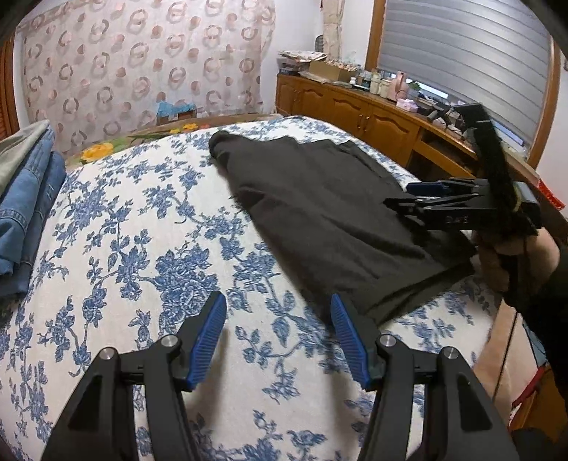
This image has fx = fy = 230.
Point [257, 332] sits 12.8cm from the camera.
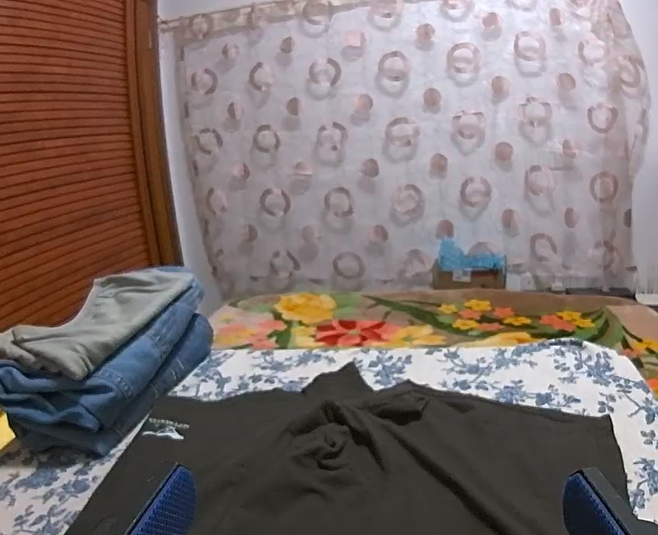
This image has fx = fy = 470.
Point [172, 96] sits 232.7cm from the camera.
